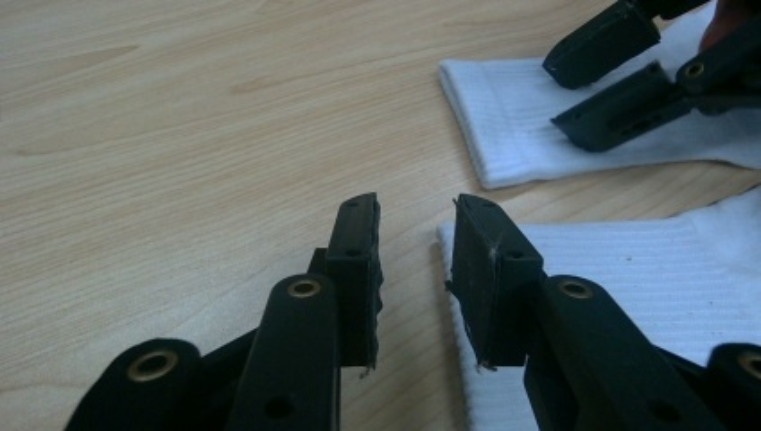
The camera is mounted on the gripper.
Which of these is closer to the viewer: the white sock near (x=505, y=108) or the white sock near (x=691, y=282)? Comparing the white sock near (x=505, y=108) with the white sock near (x=691, y=282), the nearer to the camera is the white sock near (x=691, y=282).
